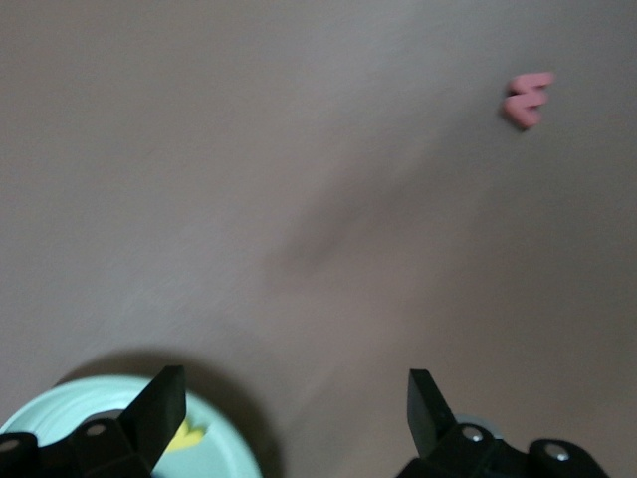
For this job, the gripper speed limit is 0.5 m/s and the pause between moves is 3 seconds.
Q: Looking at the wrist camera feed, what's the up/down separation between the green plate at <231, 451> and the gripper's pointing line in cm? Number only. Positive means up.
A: -9.5
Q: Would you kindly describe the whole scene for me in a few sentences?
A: The view is mostly a plain, greyish surface with soft shadows across it. A pink letter-like piece lies near the upper right, and a round mint-coloured item with something yellow in it is partly visible at the lower left. Two black gripper fingers reach in from the bottom edge.
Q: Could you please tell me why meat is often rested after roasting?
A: Resting helps the meat keep more of its juices when it is sliced.
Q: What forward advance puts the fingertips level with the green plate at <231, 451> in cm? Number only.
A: 10.0
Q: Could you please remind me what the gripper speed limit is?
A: It is 0.5 m/s.
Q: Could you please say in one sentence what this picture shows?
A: It shows a plain greyish surface with a small pink zigzag-shaped piece, a round mint-coloured item holding something yellow, and two black gripper fingers at the bottom edge.
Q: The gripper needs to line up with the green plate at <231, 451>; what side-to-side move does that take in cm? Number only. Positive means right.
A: -5.4
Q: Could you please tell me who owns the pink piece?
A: Sorry, the photo can't tell me that.
